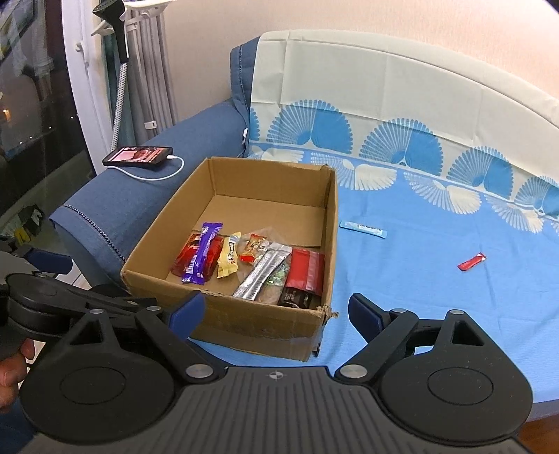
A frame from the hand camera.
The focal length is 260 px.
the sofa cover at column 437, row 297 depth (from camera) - 426mm
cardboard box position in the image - column 245, row 328
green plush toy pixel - not in frame
